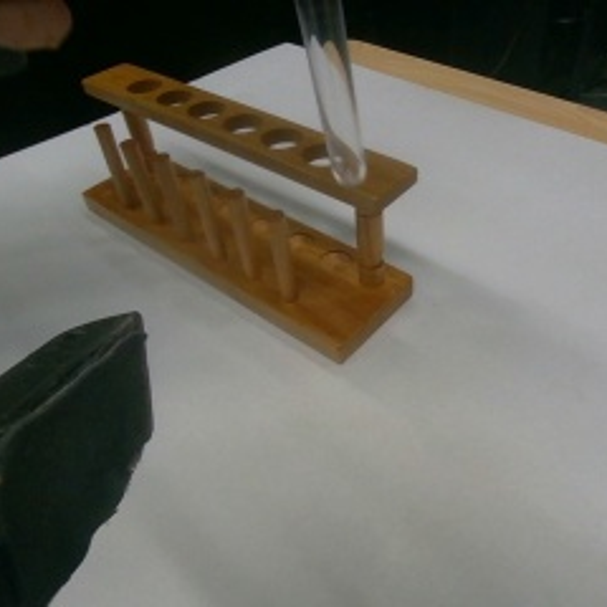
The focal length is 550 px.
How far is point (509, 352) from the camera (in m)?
0.292
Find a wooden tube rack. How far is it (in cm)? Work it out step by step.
Position in the image: (322, 287)
Edge pixels: (212, 283), (273, 117)
Apparent span = √((273 - 212)² + (283 - 117)²) = 177 px
Physical span ≈ 10.1 cm
Distance = focal length · physical span / apparent span = 550 · 10.1 / 177 = 31.4 cm
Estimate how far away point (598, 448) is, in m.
0.249
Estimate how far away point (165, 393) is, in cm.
28.0
